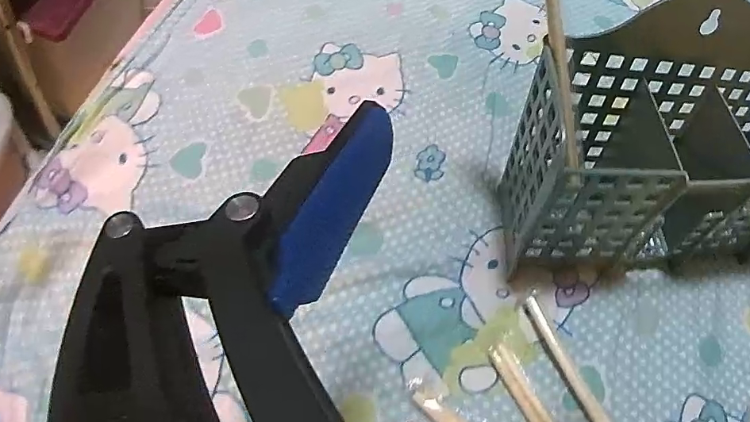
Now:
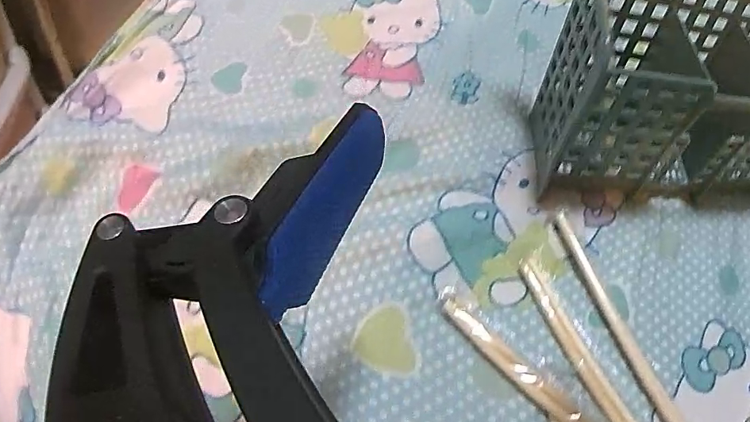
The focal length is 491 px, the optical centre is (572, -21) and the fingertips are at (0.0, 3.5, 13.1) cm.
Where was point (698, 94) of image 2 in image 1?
[668, 183]
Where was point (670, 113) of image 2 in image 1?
[640, 201]
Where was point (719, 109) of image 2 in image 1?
[693, 192]
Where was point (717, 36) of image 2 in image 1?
[694, 102]
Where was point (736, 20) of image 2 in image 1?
[714, 85]
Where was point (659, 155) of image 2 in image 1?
[633, 235]
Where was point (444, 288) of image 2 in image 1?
[412, 379]
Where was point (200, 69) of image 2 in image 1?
[160, 150]
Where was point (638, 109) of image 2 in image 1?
[605, 199]
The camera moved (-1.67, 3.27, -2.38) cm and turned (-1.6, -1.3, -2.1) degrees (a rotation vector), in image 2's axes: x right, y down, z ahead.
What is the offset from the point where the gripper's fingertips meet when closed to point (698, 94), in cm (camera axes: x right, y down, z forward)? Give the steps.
Same point in image 1: (668, 183)
Lens distortion: too large to triangulate
Estimated depth ≈ 23.6 cm
Right of the camera ≈ 6.3 cm
Down from the camera ≈ 5.8 cm
Offset = (right, down, depth) - fingertips = (6.3, 5.8, 23.6) - (0.0, 3.5, 13.1) = (6.3, 2.3, 10.5) cm
Between the fingers? no
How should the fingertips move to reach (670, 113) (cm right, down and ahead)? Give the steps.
Same point in image 1: (640, 201)
Lens distortion: too large to triangulate
Estimated depth ≈ 24.2 cm
Right of the camera ≈ 5.0 cm
Down from the camera ≈ 6.9 cm
Offset = (right, down, depth) - fingertips = (5.0, 6.9, 24.2) - (0.0, 3.5, 13.1) = (5.0, 3.4, 11.1) cm
Between the fingers? no
